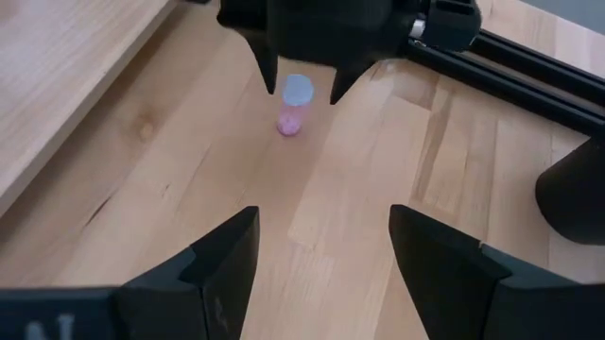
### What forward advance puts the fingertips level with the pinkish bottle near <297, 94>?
The pinkish bottle near <297, 94>: 15.3 cm.

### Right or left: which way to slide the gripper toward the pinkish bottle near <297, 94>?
The answer is left.

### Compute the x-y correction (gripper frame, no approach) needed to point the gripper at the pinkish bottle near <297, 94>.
It's 1.7 cm to the left and 2.6 cm up in the gripper's frame.

